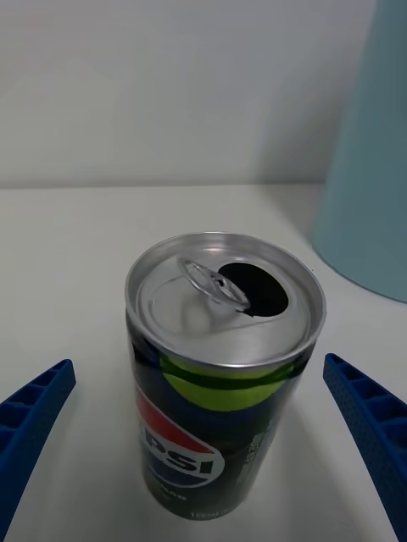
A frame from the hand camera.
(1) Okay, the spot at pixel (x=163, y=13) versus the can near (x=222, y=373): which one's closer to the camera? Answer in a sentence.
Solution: Comparing how far the spot at pixel (x=163, y=13) and the can near (x=222, y=373) are from the camera, the nearer is the can near (x=222, y=373).
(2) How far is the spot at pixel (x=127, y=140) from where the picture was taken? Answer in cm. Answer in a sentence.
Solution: The camera sees the spot at pixel (x=127, y=140) at a depth of 34.2 cm.
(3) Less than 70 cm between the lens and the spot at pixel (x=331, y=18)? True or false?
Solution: true
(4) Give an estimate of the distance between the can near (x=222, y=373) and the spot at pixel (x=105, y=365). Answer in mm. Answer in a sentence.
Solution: Measured in 3D, the distance from the can near (x=222, y=373) to the spot at pixel (x=105, y=365) is 135 mm.
